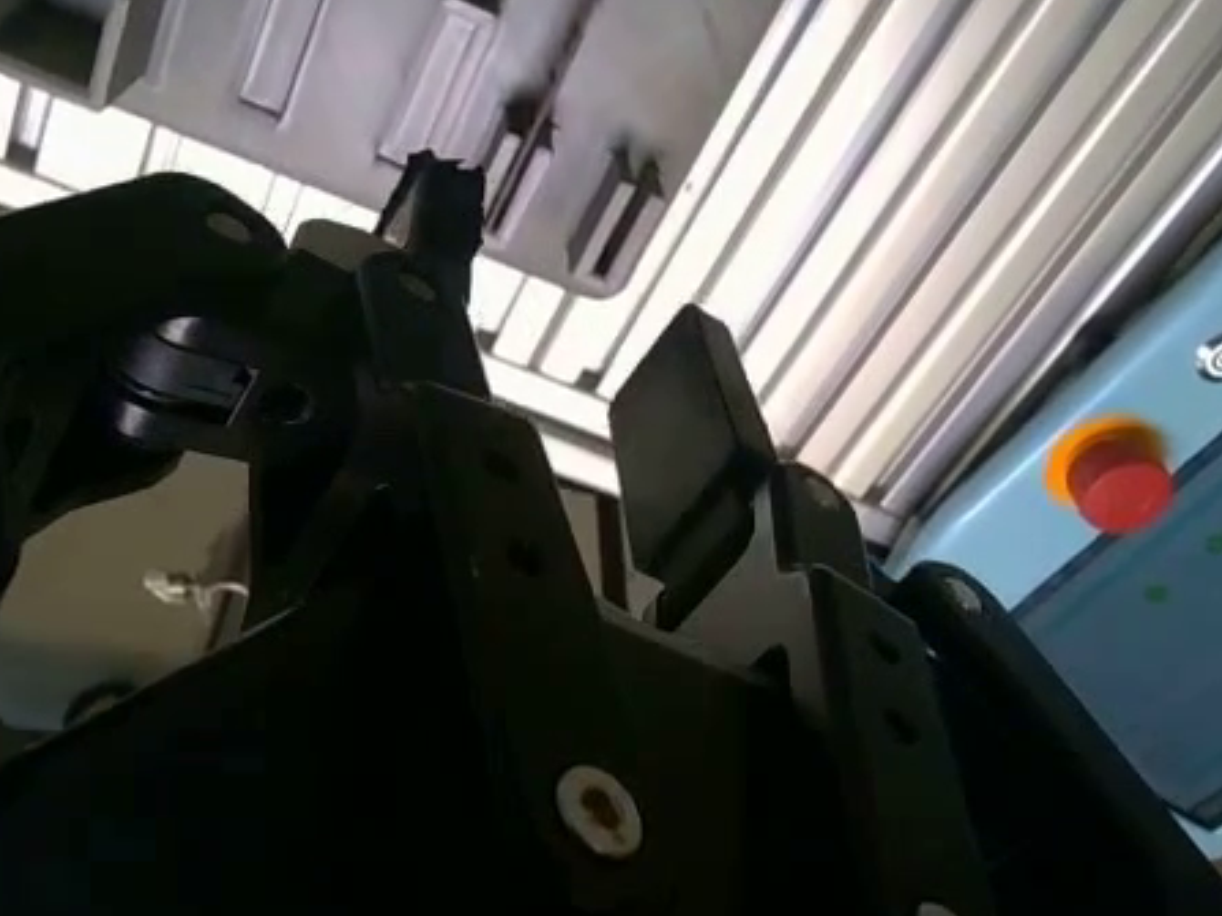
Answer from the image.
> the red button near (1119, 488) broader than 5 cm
Nope
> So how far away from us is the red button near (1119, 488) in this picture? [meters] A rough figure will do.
0.33 m
